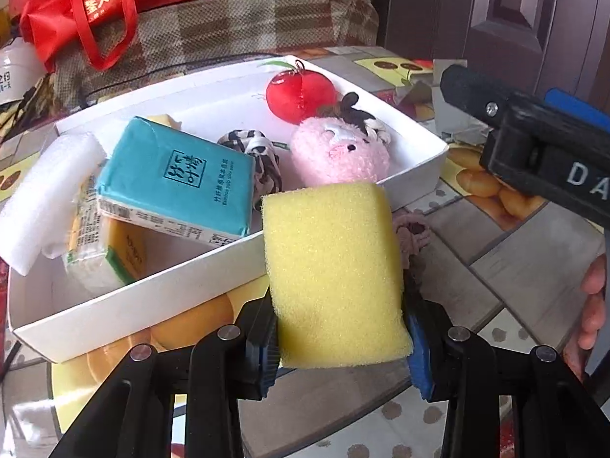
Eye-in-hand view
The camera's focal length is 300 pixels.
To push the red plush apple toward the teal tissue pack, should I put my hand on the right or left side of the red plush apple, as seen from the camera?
right

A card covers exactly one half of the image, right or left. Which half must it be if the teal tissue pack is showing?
right

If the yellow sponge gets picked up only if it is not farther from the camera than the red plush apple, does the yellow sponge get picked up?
yes

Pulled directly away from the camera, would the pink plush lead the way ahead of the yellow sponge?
yes

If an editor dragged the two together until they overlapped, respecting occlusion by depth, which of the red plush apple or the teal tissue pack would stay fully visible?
the teal tissue pack

